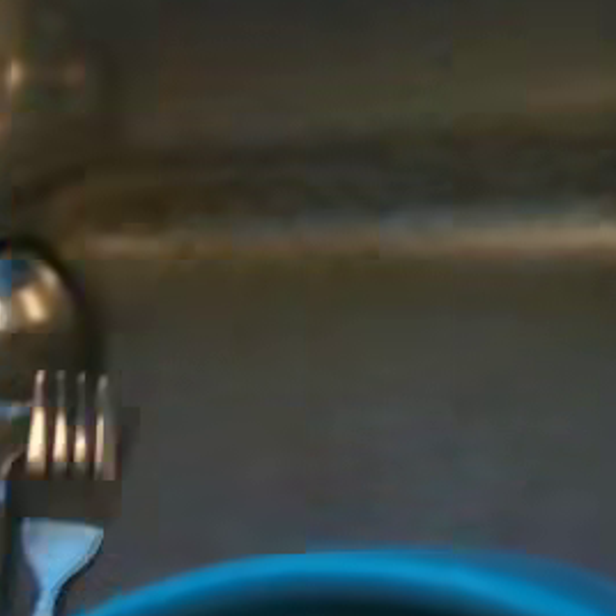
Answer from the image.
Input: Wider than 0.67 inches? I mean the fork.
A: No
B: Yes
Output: B
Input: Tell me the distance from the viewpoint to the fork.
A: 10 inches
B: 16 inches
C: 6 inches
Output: B
